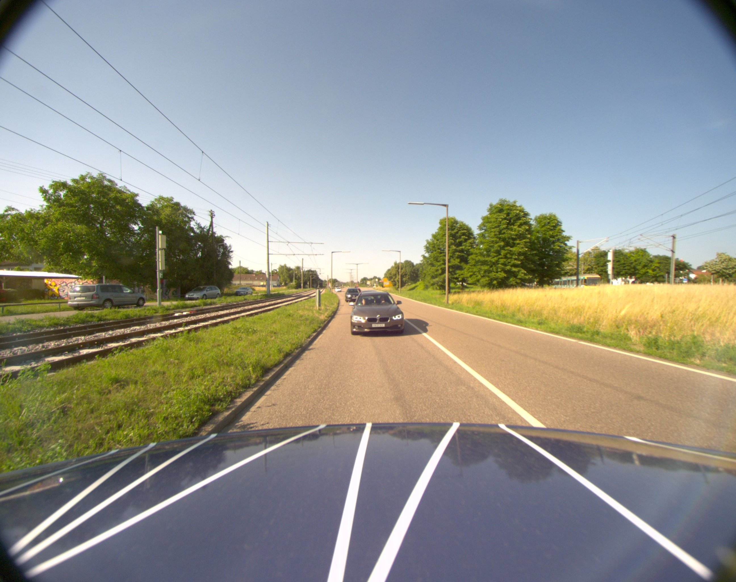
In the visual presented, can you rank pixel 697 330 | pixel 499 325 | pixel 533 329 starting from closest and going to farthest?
1. pixel 697 330
2. pixel 533 329
3. pixel 499 325

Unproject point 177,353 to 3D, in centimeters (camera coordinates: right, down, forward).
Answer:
(-380, 118, 511)

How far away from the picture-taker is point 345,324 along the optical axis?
12.3m

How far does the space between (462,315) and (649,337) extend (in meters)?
8.47

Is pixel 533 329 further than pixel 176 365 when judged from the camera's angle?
Yes

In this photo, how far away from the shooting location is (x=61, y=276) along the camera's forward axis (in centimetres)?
3323

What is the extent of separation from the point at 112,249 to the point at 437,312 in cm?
3358

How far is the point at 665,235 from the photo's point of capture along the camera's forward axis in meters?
30.4

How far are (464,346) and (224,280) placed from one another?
36.6 meters

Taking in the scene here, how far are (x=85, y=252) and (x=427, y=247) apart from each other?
118ft

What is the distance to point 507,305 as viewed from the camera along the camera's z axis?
51.4ft

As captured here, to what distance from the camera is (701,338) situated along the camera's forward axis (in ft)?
19.9

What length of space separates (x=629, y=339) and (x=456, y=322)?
225 inches

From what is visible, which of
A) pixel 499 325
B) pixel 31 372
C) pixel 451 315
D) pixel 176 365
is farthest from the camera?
pixel 451 315

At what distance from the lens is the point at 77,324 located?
9.86m

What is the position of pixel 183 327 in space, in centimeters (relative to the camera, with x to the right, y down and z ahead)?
(-707, 126, 979)

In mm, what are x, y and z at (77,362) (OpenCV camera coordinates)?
(-6294, 1473, 5579)

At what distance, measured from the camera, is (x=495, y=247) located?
1064 inches

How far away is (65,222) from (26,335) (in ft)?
75.2

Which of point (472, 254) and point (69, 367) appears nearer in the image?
point (69, 367)

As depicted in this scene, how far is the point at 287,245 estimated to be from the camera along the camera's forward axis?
35286mm

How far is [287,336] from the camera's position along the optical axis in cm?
774
